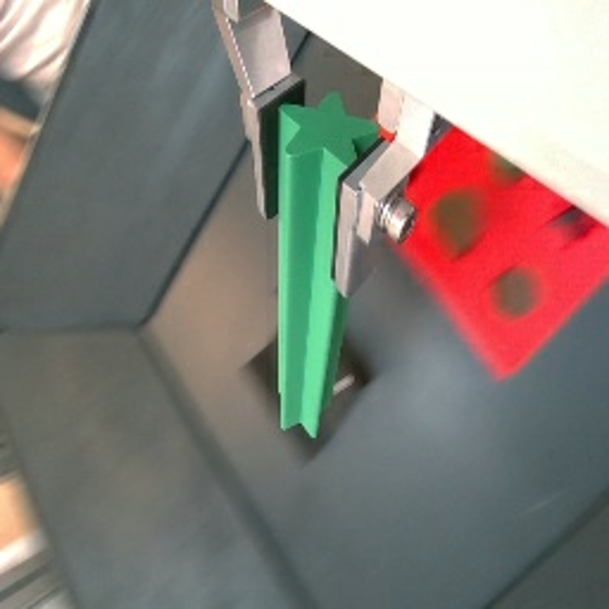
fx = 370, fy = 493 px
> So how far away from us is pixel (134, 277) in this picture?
54.7 centimetres.
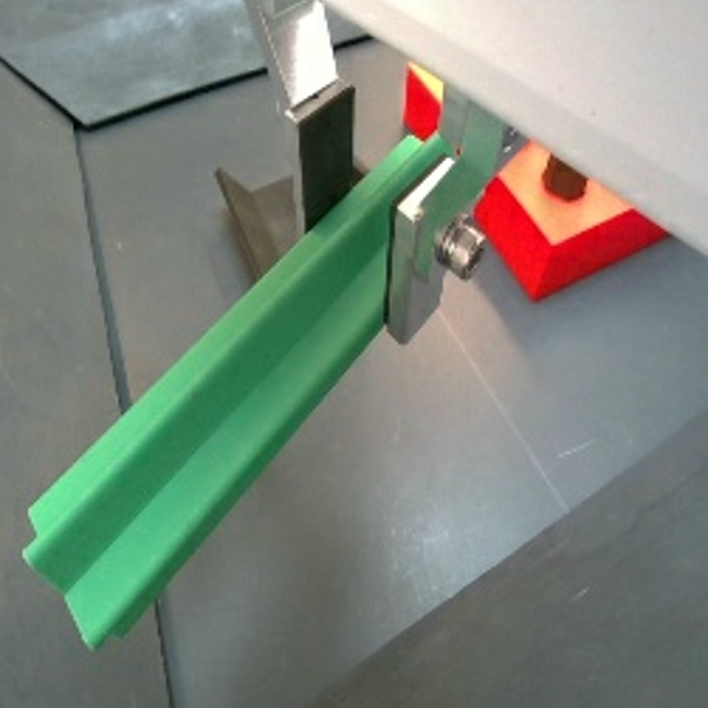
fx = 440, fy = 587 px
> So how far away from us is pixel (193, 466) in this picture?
11.6 centimetres.
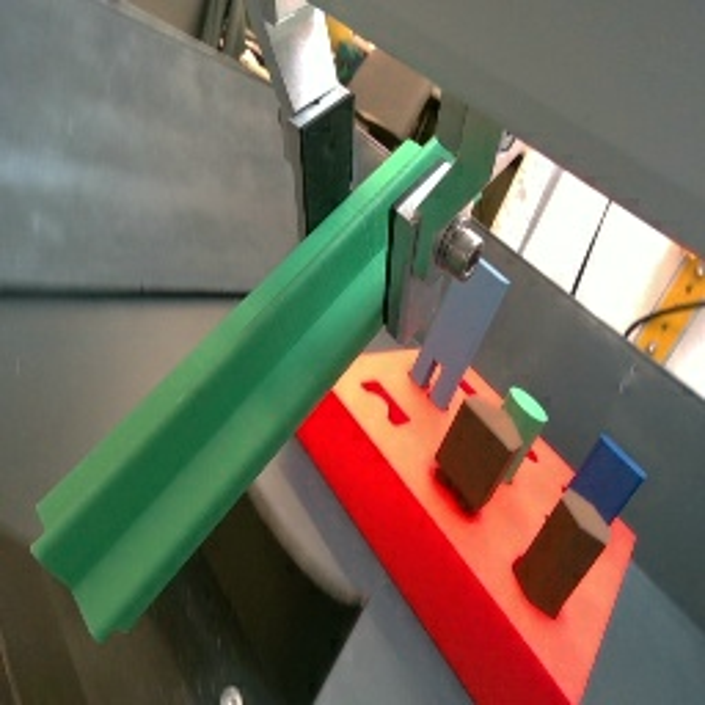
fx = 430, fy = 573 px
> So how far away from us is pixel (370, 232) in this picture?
14.1 centimetres.
